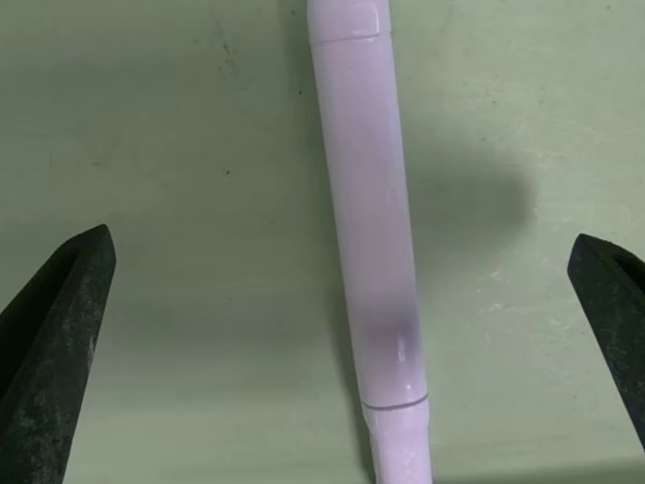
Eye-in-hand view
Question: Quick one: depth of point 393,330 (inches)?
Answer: Close to 5.3 inches.

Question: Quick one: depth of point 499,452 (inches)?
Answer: Close to 6.5 inches.

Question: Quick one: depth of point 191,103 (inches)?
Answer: Close to 5.2 inches.

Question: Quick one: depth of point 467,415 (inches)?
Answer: Close to 6.3 inches.

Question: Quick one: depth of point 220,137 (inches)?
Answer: Close to 5.3 inches.

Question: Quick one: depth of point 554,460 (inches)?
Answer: Close to 6.6 inches.

